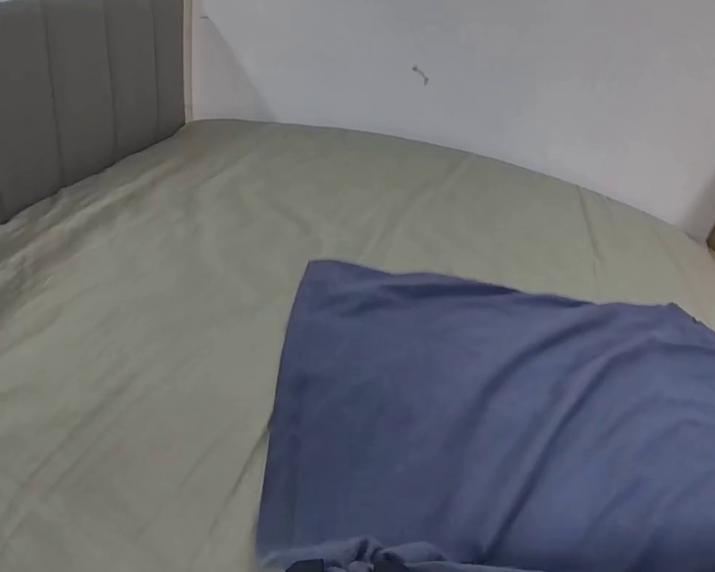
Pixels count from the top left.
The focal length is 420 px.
<question>Determine whether the shirt at 519,424 or pixel 333,74 is closer to the camera.</question>
<answer>The shirt at 519,424</answer>
<question>Find the distance between pixel 395,158 and the camera. A rough figure will do.</question>
<answer>~84 cm</answer>
<question>Which would the camera see as farther away: pixel 550,276 or pixel 354,61?</question>
<answer>Pixel 354,61</answer>
